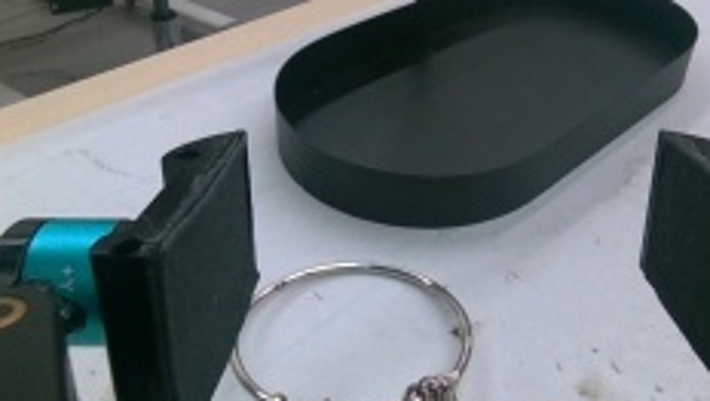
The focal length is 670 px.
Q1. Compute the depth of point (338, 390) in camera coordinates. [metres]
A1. 0.24

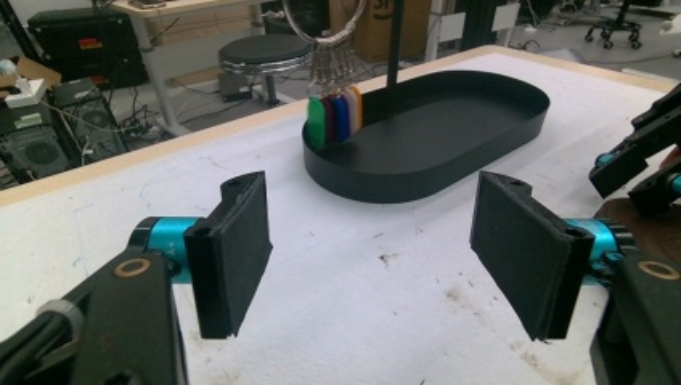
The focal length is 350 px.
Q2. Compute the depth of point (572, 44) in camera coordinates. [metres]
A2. 2.82

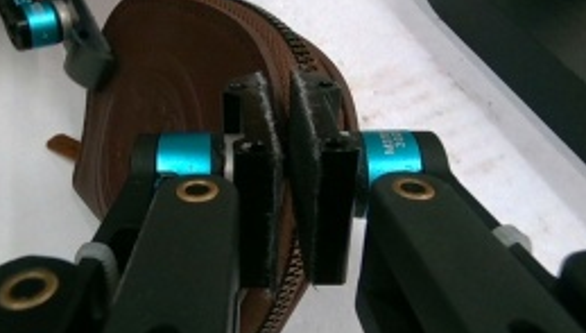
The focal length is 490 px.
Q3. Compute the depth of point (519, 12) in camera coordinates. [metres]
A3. 0.29

